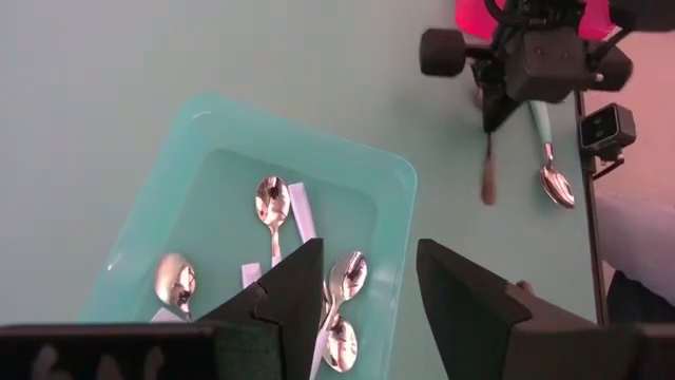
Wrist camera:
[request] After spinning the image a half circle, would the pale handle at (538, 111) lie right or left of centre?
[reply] left
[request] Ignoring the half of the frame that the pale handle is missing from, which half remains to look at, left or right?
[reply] right
